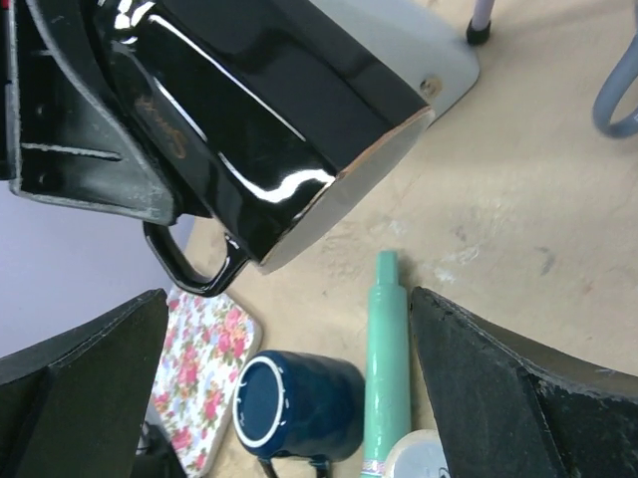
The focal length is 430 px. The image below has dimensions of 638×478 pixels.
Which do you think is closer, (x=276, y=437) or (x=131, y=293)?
(x=276, y=437)

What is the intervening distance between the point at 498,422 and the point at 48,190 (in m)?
0.193

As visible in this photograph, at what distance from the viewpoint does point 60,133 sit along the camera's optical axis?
0.602 feet

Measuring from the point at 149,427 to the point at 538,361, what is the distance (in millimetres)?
692

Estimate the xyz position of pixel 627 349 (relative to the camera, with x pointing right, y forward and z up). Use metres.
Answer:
(0.169, 0.246, -0.061)

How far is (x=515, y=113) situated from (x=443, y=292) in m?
0.150

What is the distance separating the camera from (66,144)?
18.3 cm

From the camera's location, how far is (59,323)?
0.726 m

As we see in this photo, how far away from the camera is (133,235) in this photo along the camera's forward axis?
0.785 m

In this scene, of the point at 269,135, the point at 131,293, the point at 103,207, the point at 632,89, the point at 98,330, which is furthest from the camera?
the point at 131,293

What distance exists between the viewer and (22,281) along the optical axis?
68.7 cm

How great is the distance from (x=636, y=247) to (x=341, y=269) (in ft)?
0.811

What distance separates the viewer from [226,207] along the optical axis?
134 millimetres

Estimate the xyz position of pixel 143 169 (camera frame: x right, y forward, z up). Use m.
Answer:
(-0.070, 0.169, 0.028)

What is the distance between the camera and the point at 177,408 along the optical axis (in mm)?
616

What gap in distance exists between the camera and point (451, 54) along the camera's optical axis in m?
0.367

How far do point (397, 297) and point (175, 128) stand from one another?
0.829 feet

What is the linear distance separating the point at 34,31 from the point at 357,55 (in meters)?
0.141

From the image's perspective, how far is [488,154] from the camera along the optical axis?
0.354 meters

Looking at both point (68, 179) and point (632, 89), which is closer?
point (68, 179)

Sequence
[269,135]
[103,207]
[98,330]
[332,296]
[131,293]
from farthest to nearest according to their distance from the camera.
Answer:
1. [131,293]
2. [332,296]
3. [103,207]
4. [269,135]
5. [98,330]

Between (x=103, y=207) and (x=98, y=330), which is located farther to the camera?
(x=103, y=207)

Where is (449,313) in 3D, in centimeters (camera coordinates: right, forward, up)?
(3.5, 11.9, -2.0)
